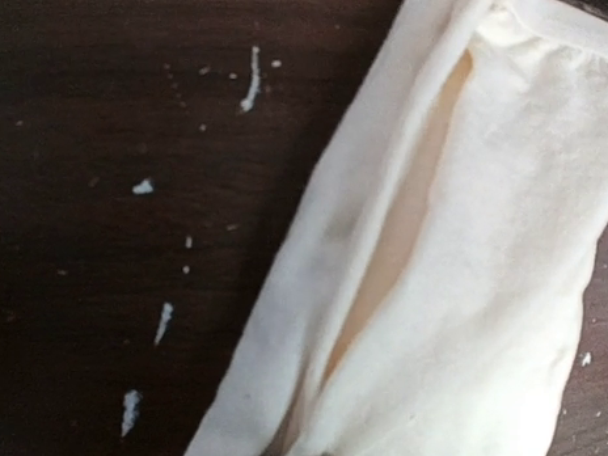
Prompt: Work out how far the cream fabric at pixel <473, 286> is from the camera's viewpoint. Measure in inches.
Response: It's roughly 3.9 in from the lens.

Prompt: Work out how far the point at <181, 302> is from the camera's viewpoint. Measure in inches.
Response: It's roughly 3.6 in from the lens.

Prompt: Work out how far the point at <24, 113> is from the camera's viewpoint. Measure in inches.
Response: It's roughly 3.2 in from the lens.

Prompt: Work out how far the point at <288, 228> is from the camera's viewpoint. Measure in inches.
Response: It's roughly 3.8 in from the lens.

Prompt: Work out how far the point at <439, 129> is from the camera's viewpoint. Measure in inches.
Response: It's roughly 3.8 in from the lens.

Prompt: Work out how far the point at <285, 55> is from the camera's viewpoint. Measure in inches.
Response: It's roughly 3.8 in from the lens.

